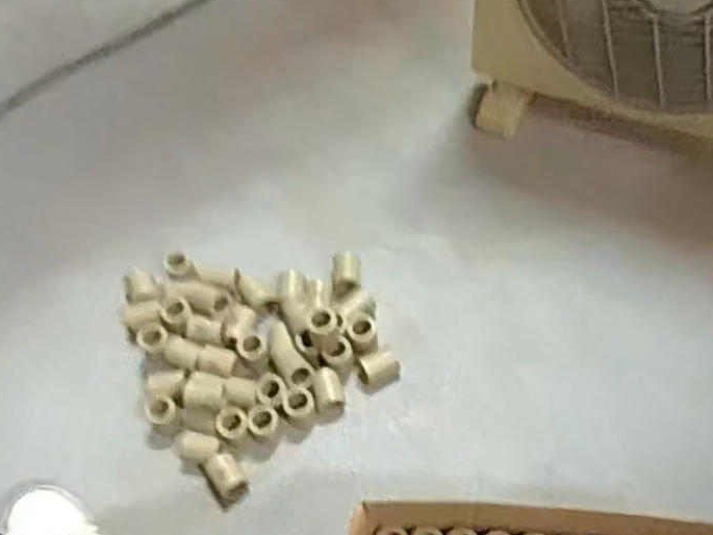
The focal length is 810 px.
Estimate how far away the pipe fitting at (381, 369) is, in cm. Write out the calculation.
Opposite edges: (358, 378), (398, 361)
Physical span ~ 4.2 cm
Span in pixels = sqrt((398 - 358)**2 + (378 - 361)**2) = 43 px
Depth = focal length * physical span / span in pixels = 810 * 4.2 / 43 = 79.1 cm
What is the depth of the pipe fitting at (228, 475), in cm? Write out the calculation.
Opposite edges: (213, 455), (238, 499)
Physical span ~ 4.8 cm
Span in pixels = sqrt((238 - 213)**2 + (499 - 455)**2) = 51 px
Depth = focal length * physical span / span in pixels = 810 * 4.8 / 51 = 76.2 cm
